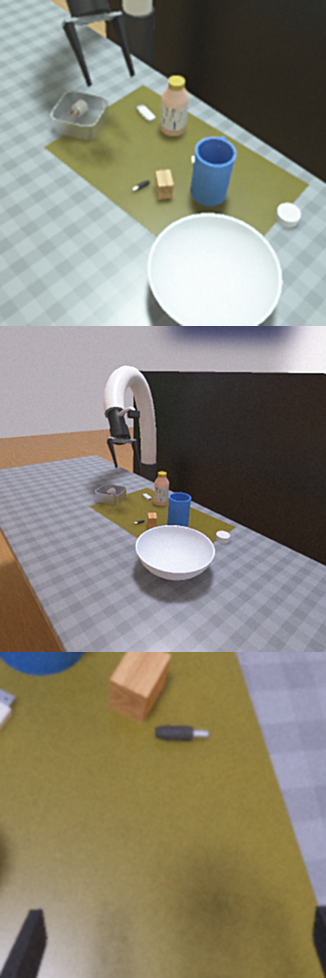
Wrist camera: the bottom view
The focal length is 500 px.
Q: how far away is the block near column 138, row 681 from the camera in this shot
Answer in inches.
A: 11.8 inches.
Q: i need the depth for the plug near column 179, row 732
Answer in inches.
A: 12.8 inches.
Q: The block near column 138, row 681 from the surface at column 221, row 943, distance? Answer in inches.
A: 6.5 inches.
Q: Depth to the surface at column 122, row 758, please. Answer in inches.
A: 12.8 inches.
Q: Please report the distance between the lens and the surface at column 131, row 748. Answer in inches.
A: 12.9 inches.
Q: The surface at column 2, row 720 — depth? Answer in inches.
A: 12.3 inches.
